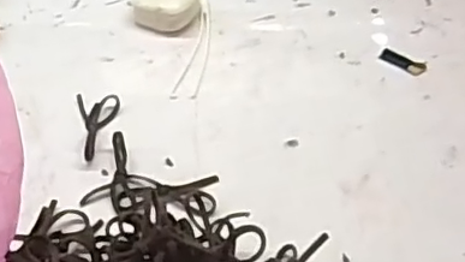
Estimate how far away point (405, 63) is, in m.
0.627
